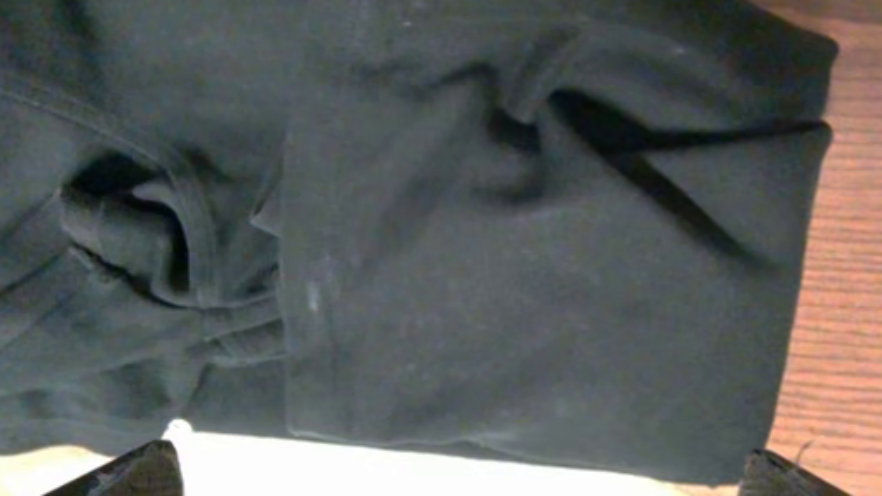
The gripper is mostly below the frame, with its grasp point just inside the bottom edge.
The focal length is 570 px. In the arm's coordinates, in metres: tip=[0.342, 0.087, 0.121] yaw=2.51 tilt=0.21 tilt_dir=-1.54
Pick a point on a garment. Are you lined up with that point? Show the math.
Garment: at (374, 209)
Where the gripper would land: (502, 300)
Error right in the image ≈ -0.046 m
Error up in the image ≈ 0.031 m
Image right, in the arm's axes = (cos(yaw), sin(yaw)) = (cos(2.51), sin(2.51)) = (-0.807, 0.590)
Image up, in the arm's axes = (-sin(yaw), cos(yaw)) = (-0.590, -0.807)
Move = error right × image right + error up × image up = -0.046 × (-0.807, 0.590) + 0.031 × (-0.590, -0.807) = (0.019, -0.052) m
New position = tip + move = (0.342, 0.087) + (0.019, -0.052) = (0.361, 0.035) m
Length of the move = √(0.019² + (-0.052)²) = 0.055 m
Lined up (within 0.02 m)? 0.055 ≥ 0.02, so no
